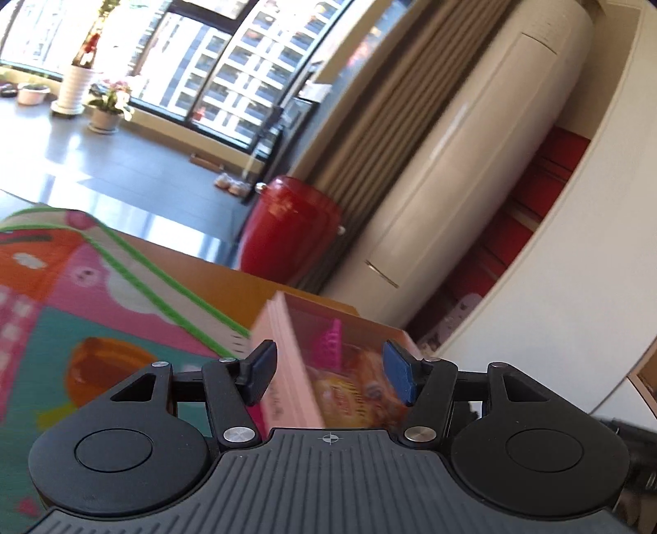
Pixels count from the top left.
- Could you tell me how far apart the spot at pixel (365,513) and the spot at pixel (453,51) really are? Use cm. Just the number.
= 120.9
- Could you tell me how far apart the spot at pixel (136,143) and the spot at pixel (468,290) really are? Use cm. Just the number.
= 238.0
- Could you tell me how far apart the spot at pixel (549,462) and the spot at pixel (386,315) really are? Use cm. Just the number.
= 100.4
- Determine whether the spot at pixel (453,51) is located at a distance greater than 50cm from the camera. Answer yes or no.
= yes
